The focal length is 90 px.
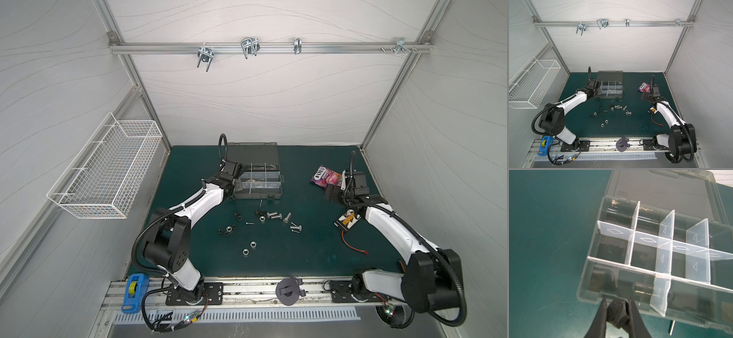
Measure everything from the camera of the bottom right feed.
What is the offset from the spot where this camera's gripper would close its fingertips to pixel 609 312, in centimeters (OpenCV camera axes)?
(-0.4, -0.3, -1.6)

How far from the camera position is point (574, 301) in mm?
192

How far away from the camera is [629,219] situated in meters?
0.24

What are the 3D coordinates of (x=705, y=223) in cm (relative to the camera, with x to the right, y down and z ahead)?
(16.9, -5.7, 19.7)

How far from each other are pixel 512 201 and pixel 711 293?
51.6cm

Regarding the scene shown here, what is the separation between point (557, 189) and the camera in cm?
23.6

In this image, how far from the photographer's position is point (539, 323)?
176 mm

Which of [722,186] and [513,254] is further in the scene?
[722,186]

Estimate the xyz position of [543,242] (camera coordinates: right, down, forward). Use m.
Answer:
(-0.177, -0.024, 0.206)

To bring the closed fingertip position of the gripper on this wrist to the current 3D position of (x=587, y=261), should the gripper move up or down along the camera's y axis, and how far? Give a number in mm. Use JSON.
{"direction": "up", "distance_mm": 37}

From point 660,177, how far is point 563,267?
0.36m

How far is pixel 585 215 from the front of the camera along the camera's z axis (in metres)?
0.23

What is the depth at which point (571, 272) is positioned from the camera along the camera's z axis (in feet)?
0.66

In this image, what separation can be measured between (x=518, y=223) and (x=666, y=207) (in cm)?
37.4

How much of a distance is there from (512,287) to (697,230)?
405mm

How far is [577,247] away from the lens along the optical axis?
21.4 centimetres

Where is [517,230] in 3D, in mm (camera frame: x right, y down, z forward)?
(-241, -52, 204)

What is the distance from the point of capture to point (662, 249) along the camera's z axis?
20.4 cm

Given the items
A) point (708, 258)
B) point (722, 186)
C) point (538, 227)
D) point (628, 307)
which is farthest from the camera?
point (722, 186)

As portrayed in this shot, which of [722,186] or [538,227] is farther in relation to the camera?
[722,186]

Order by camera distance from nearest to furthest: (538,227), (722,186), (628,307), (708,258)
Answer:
(628,307) → (708,258) → (538,227) → (722,186)

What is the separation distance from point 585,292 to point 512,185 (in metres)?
0.32

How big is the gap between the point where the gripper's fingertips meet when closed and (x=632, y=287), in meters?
0.12

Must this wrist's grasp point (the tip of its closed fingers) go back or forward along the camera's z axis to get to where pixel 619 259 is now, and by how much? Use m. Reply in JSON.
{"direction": "forward", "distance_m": 0.123}

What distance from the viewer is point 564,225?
0.22 meters

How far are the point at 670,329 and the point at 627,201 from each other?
0.27 metres

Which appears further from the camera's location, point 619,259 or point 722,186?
point 722,186
